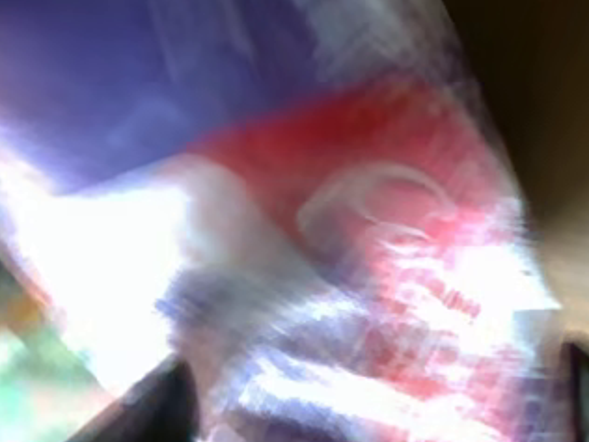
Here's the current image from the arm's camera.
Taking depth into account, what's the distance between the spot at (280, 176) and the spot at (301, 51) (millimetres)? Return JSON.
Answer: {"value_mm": 21}
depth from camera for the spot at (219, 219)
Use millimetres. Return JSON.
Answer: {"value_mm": 98}
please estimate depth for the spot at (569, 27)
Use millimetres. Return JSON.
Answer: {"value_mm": 117}
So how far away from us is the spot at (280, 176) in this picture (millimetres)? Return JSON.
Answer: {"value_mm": 98}
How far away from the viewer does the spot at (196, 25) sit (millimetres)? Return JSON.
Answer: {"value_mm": 99}
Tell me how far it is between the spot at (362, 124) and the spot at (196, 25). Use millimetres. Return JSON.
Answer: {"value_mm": 32}
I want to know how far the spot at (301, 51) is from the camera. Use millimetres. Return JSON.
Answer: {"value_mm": 98}
